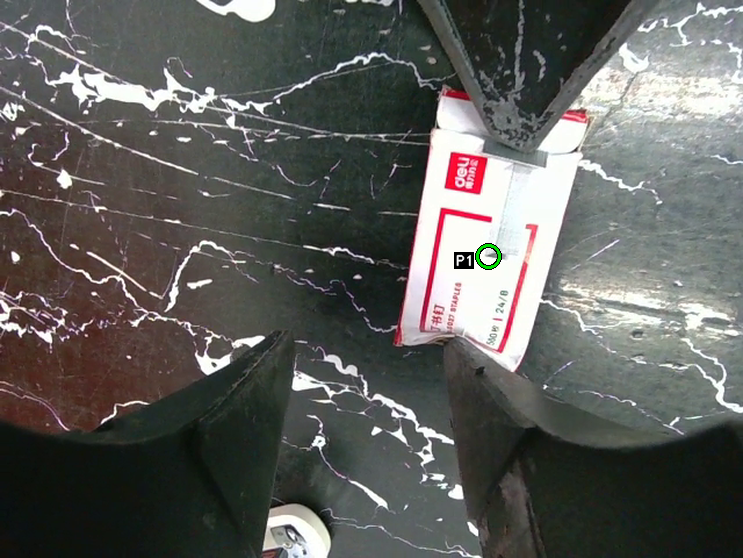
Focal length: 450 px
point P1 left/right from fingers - 3.4 centimeters right
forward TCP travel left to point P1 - 0.6 centimeters
